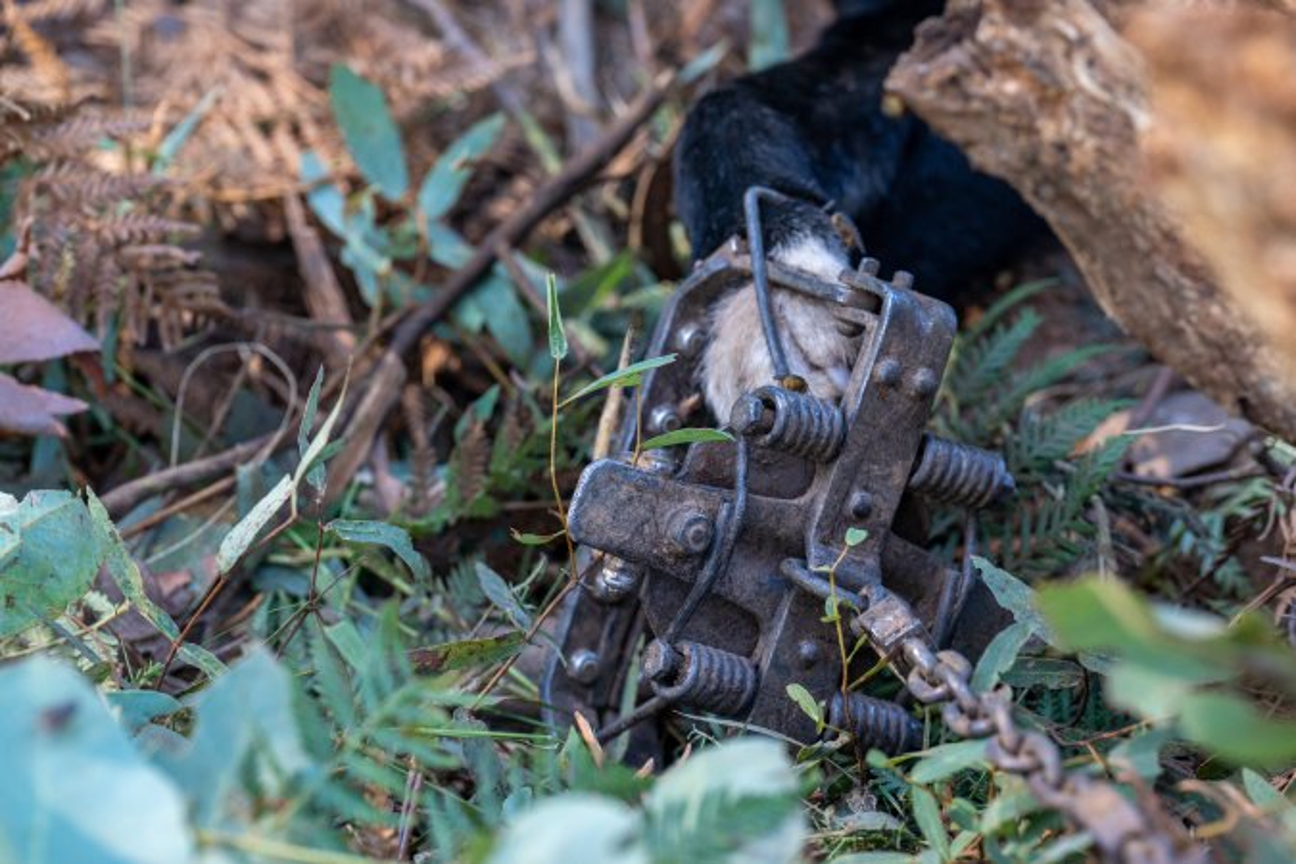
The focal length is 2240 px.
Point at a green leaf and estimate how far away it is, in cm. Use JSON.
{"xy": [137, 592], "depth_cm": 69.2}
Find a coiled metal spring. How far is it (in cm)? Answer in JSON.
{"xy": [960, 473], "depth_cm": 72.1}
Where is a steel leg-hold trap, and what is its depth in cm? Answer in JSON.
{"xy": [772, 527], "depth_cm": 70.6}
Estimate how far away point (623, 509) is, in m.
0.679
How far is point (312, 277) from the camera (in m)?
1.034
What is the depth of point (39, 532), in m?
0.676
